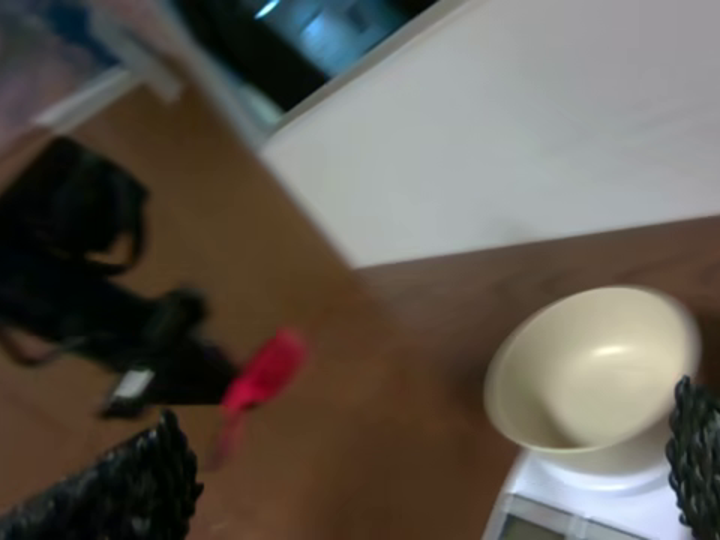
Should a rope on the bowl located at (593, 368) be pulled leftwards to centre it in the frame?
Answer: Yes
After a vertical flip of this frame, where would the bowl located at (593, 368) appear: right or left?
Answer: Right
